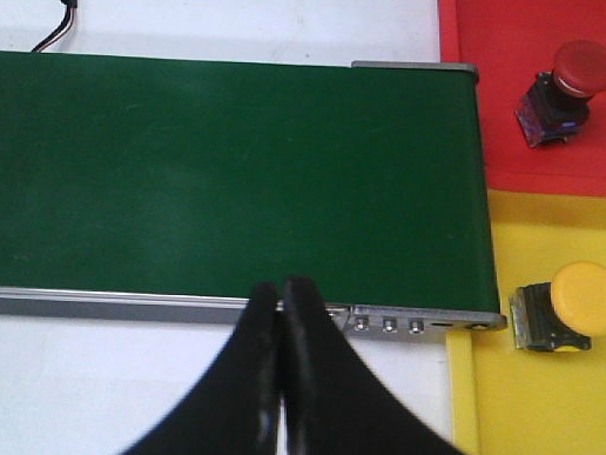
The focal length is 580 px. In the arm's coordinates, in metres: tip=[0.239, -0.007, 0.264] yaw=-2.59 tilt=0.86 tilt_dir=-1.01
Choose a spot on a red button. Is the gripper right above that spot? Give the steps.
Red button: at (585, 67)
Spot straight below the gripper: (302, 432)
Error right in the picture ~ 0.179 m
Error up in the picture ~ 0.193 m
Picture right, in the arm's axes = (cos(yaw), sin(yaw)) = (cos(-2.59), sin(-2.59)) = (-0.852, -0.524)
Picture up, in the arm's axes = (-sin(yaw), cos(yaw)) = (0.524, -0.852)
Move = error right * picture right + error up * picture up = 0.179 * (-0.852, -0.524) + 0.193 * (0.524, -0.852) = (-0.051, -0.258) m
Target = tip + move = (0.239, -0.007) + (-0.051, -0.258) = (0.188, -0.265) m
Distance to move = sqrt((-0.051)**2 + (-0.258)**2) = 0.263 m
Lined up (within 0.02 m)? 0.263 >= 0.02, so no
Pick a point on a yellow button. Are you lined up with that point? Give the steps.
Yellow button: at (587, 294)
Spot straight below the gripper: (302, 432)
Error right in the picture ~ 0.147 m
Error up in the picture ~ 0.055 m
Picture right, in the arm's axes = (cos(yaw), sin(yaw)) = (cos(-2.59), sin(-2.59)) = (-0.852, -0.524)
Picture up, in the arm's axes = (-sin(yaw), cos(yaw)) = (0.524, -0.852)
Move = error right * picture right + error up * picture up = 0.147 * (-0.852, -0.524) + 0.055 * (0.524, -0.852) = (-0.096, -0.124) m
Target = tip + move = (0.239, -0.007) + (-0.096, -0.124) = (0.143, -0.131) m
Distance to move = sqrt((-0.096)**2 + (-0.124)**2) = 0.157 m
Lined up (within 0.02 m)? 0.157 >= 0.02, so no
